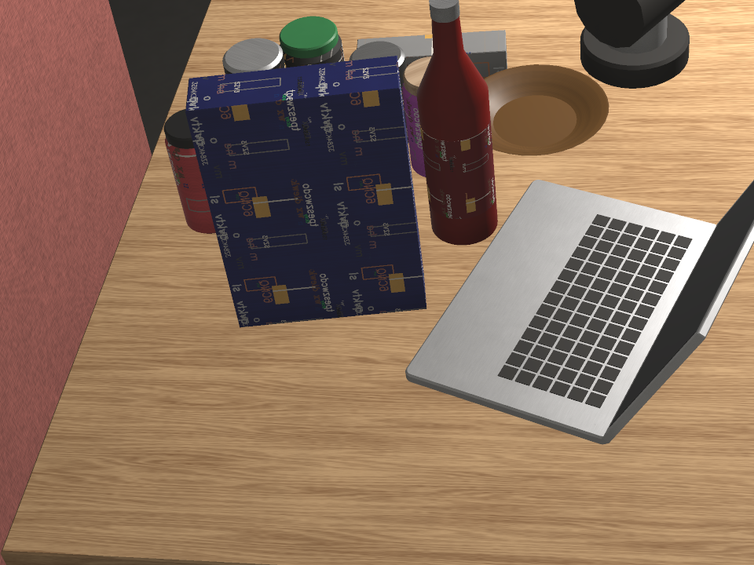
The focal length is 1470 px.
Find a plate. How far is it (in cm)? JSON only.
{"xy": [543, 109], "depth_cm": 181.0}
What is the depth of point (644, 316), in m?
1.529
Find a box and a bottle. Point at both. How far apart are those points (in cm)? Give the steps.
Box: at (310, 190), depth: about 146.8 cm
Bottle: at (456, 136), depth: about 154.8 cm
Offset in the image plane: about 16.2 cm
Depth offset = 154.8 - 146.8 = 8.0 cm
Total distance = sqrt(offset in the image plane^2 + depth offset^2) = sqrt(16.2^2 + 8.0^2) = 18.1 cm
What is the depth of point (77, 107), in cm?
214.9
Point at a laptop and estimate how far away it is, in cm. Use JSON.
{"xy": [583, 308], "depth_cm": 154.7}
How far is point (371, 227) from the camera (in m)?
1.505
